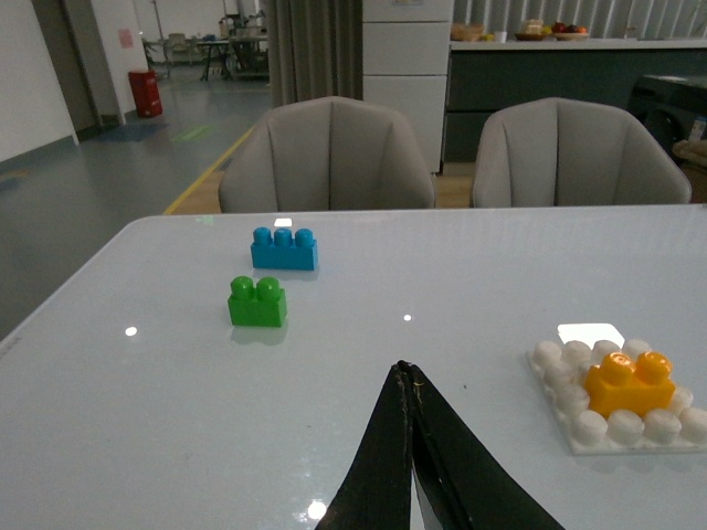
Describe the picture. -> A black gripper points over a glossy white table holding a few colorful toy building blocks and a white studded base, with two light-colored chairs and a kitchen-like area behind.
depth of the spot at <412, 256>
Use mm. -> It's about 703 mm away.
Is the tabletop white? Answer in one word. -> Yes
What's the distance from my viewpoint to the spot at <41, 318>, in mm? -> Around 570 mm.
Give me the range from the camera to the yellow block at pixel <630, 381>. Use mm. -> Looks like 384 mm.
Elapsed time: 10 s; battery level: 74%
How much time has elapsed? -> 10 seconds have elapsed.
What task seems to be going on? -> Stacking toy building blocks
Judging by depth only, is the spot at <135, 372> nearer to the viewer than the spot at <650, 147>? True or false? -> true
